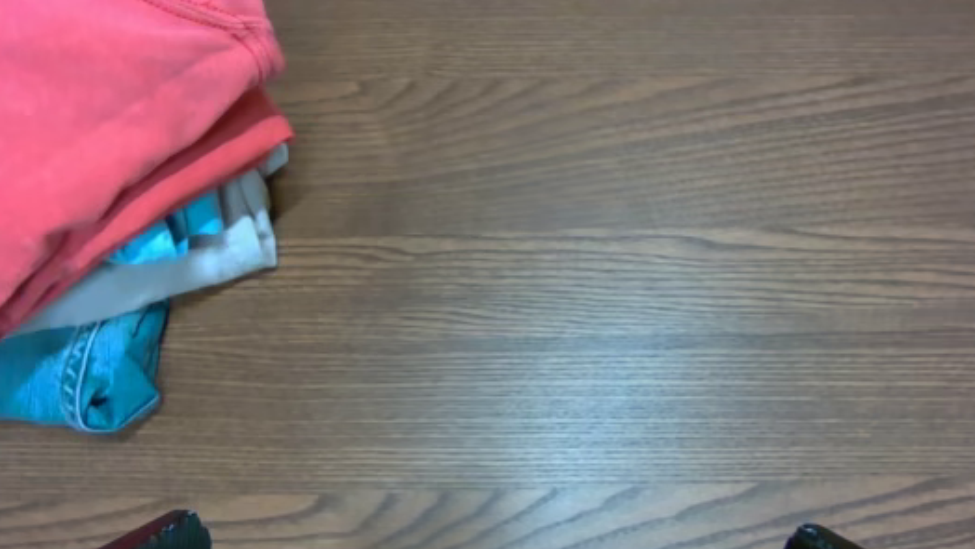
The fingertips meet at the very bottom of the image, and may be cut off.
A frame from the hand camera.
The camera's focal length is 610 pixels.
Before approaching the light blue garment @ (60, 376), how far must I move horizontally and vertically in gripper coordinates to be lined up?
Left: 23.6 cm / down: 9.1 cm.

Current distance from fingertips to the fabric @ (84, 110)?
27.8 cm.

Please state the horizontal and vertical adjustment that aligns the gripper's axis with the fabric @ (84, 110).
Left: 18.1 cm / up: 4.4 cm.

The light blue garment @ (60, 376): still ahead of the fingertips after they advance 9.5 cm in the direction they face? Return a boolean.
True

